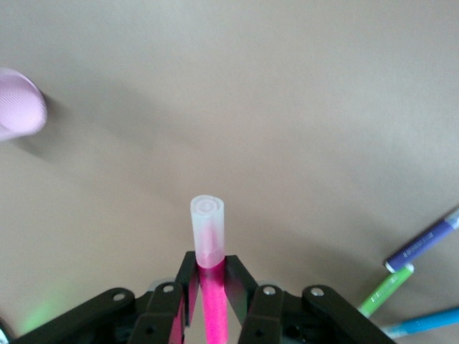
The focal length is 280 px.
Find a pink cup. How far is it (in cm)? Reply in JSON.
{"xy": [23, 105], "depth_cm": 34.2}
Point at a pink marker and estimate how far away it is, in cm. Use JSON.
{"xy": [208, 208], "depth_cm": 13.0}
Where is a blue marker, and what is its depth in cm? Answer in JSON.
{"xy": [435, 233], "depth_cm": 36.5}
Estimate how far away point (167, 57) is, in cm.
33.0
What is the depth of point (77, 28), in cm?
33.0
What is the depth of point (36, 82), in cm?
35.8
